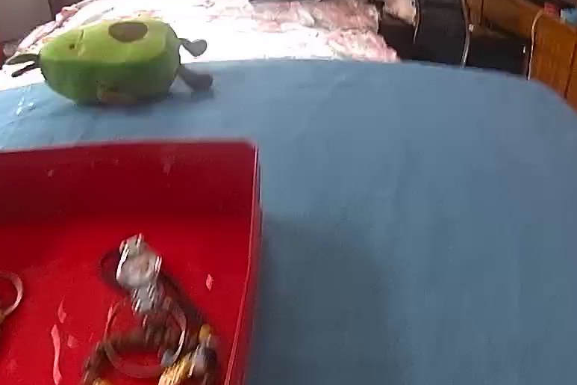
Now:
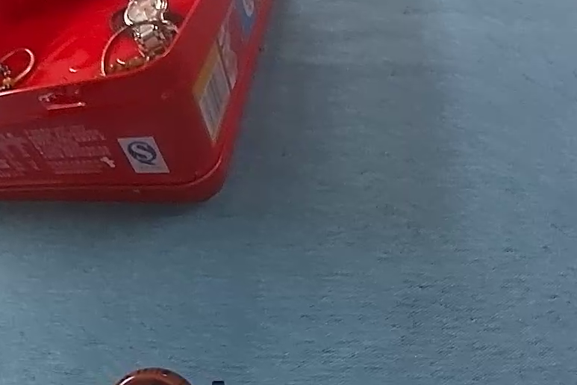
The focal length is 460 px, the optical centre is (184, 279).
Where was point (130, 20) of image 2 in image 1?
[124, 278]
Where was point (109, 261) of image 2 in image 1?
out of view
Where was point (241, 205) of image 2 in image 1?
out of view
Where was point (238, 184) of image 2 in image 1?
out of view
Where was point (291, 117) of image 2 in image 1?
out of view
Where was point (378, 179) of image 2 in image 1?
out of view
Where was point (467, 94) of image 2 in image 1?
out of view
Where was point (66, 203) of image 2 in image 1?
out of view
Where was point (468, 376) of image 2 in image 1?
out of view
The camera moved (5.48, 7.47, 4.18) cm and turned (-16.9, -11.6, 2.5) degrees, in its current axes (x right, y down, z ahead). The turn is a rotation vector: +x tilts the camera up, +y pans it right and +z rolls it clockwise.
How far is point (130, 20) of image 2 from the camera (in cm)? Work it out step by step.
Match in image 1: (124, 278)
Lens distortion: too large to triangulate
Estimated depth ≈ 26.1 cm
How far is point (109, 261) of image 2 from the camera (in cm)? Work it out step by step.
Match in image 1: out of view, so can't triangulate
Estimated depth ≈ 18.8 cm
